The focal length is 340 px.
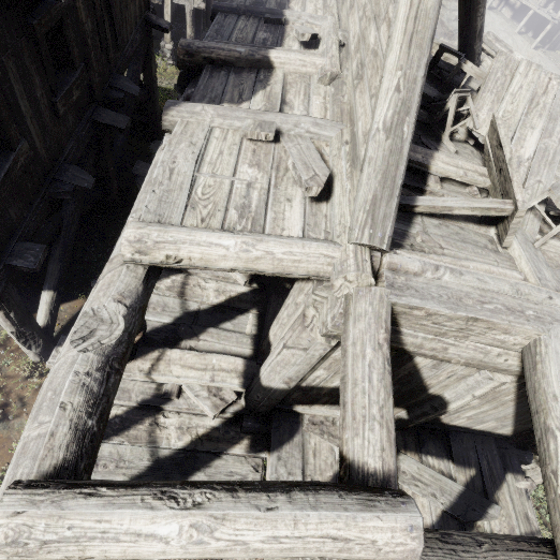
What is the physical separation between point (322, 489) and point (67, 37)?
308 inches

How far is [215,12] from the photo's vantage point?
734 cm

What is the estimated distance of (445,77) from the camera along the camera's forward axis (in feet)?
21.2

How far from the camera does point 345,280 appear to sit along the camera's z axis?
10.8 ft

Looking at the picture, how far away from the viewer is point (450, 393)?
4.52 meters

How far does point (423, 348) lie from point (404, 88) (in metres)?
2.64

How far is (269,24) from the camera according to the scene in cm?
714

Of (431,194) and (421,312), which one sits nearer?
(421,312)

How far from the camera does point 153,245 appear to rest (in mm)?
3372

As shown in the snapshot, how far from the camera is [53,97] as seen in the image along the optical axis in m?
6.19

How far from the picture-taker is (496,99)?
549cm

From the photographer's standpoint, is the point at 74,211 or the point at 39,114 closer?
the point at 39,114

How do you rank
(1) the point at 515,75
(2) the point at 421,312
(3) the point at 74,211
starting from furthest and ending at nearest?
1. (3) the point at 74,211
2. (1) the point at 515,75
3. (2) the point at 421,312

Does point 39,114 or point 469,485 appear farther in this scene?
point 39,114

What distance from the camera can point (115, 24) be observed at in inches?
313

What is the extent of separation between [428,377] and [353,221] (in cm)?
240

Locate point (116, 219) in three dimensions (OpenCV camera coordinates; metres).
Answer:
(-4.45, -1.62, 9.92)

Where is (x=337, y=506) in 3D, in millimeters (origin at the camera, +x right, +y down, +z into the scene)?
(353, 1388, 1978)

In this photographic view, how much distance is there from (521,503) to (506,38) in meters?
45.2

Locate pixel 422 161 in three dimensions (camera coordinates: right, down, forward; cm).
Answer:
(195, -160, 469)

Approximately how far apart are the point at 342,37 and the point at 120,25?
18.0ft

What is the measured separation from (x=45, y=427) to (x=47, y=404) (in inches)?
7.1

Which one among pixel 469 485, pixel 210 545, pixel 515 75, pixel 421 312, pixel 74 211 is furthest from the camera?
pixel 74 211
